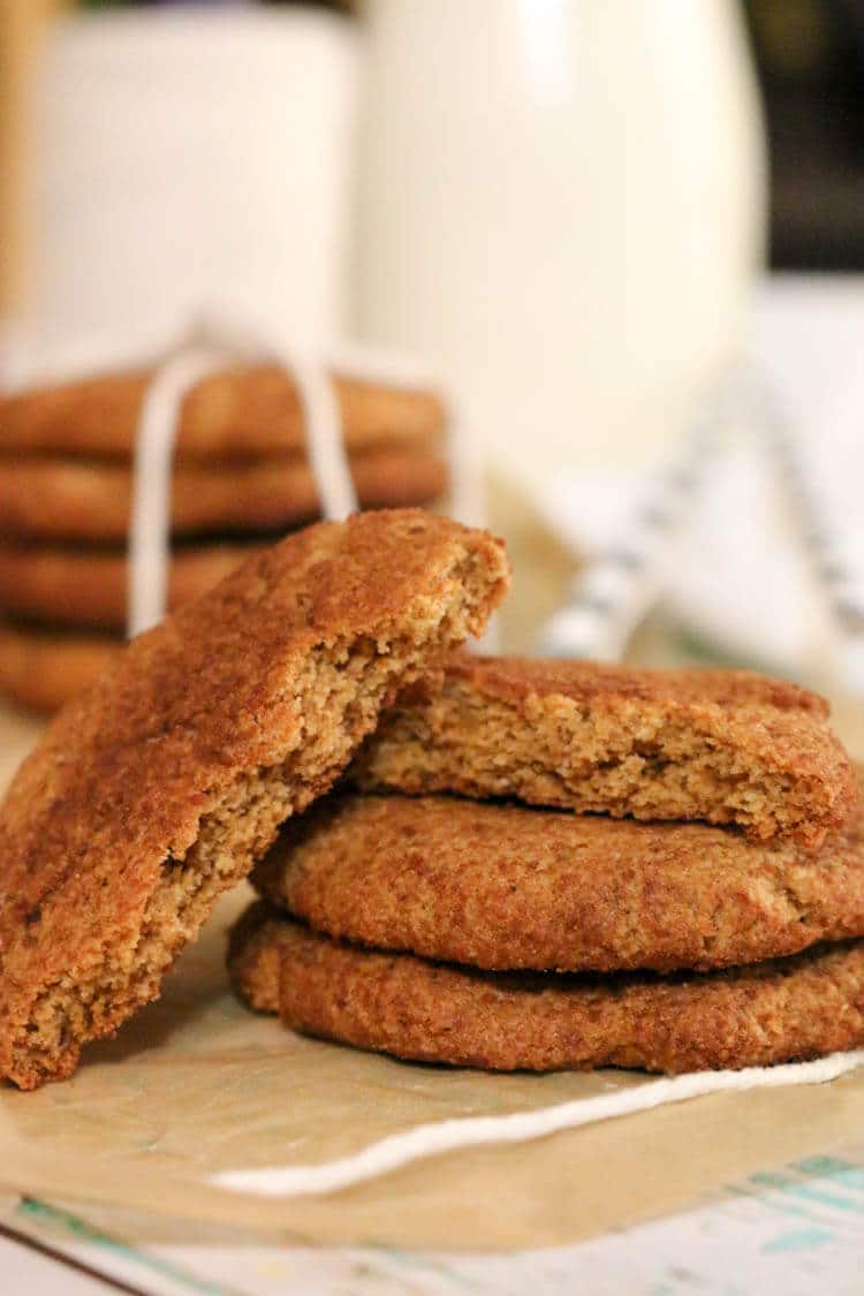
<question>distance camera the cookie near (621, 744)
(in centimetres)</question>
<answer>32.4</answer>
